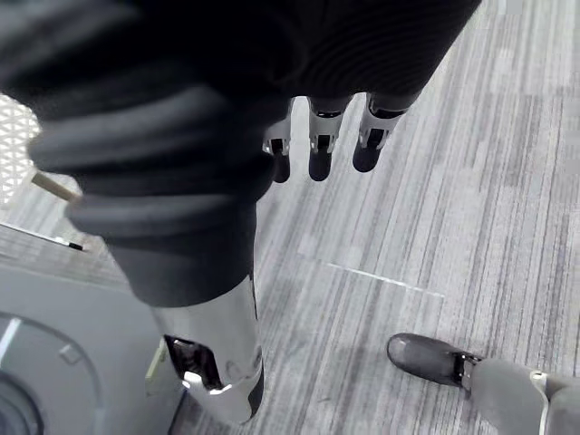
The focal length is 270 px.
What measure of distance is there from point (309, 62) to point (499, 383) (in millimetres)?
417

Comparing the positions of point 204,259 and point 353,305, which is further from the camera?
point 353,305

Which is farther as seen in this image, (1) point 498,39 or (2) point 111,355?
(1) point 498,39

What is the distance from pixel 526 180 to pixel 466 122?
0.182 m

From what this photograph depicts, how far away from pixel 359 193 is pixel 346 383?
0.401m

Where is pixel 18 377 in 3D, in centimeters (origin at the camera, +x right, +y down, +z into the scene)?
(-30.4, 17.1, 30.4)

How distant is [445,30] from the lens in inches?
2.44

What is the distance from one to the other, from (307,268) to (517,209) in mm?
430

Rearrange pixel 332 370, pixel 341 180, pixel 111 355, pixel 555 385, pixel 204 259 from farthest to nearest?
pixel 341 180 → pixel 332 370 → pixel 111 355 → pixel 555 385 → pixel 204 259

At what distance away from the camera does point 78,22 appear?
3.4 centimetres

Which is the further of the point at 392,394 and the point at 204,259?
the point at 392,394

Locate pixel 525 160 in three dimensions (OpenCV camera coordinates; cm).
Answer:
(49.5, -13.7, 56.2)

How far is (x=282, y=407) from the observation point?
0.532 meters

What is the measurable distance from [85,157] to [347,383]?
1.908 feet

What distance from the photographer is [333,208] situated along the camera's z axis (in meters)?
0.652

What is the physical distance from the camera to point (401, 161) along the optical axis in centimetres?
64.5

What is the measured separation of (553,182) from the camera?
53.2cm

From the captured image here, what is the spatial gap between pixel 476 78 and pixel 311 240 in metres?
0.565

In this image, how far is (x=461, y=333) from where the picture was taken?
493mm

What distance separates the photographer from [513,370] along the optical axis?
312 mm

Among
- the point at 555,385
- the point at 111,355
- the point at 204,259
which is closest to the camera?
the point at 204,259

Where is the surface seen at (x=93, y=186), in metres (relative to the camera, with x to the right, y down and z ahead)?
(-0.033, -0.007, 0.047)

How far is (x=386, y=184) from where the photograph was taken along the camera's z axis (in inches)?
25.00
